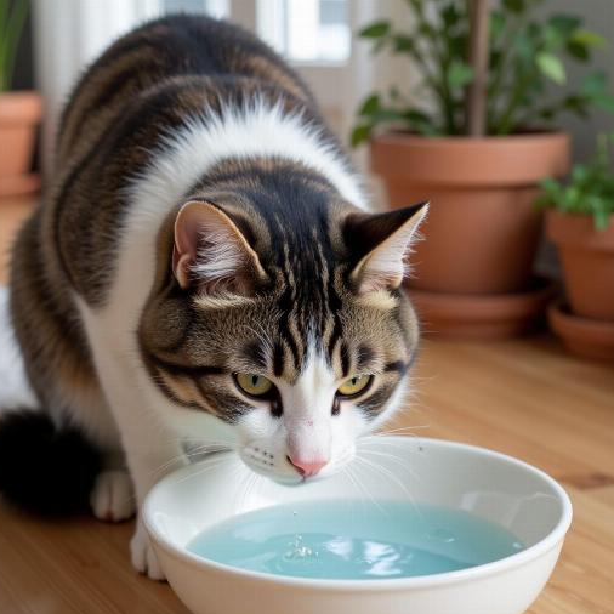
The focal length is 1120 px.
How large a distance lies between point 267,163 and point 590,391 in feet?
2.93

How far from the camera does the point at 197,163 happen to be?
1313mm

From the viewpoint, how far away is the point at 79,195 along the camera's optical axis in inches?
56.1

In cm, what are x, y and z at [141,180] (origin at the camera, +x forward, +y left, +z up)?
(132, 20, 15)

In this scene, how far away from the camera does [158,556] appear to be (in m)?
1.04

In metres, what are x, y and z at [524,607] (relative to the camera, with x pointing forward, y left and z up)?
(1.01, -0.20, -0.27)

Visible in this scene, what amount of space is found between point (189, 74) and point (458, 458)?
652 mm

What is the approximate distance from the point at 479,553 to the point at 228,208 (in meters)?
0.43

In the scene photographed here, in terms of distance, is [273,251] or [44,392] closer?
[273,251]

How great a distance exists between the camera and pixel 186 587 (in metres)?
1.00

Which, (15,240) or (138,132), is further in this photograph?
(15,240)

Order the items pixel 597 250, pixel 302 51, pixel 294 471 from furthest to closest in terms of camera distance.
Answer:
pixel 302 51, pixel 597 250, pixel 294 471

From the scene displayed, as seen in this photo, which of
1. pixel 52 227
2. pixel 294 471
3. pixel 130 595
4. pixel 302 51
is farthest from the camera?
pixel 302 51

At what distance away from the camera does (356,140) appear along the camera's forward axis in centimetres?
239

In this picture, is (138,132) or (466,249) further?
(466,249)

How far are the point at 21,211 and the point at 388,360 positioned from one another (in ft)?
9.85

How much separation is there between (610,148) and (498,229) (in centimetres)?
40

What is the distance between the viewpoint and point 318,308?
107 cm

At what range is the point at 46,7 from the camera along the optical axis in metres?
4.13

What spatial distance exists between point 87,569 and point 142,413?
20cm

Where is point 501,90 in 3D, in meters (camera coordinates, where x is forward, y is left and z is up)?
(2.46, -0.42, 0.47)

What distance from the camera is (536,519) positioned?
3.70 feet

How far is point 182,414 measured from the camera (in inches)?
46.7
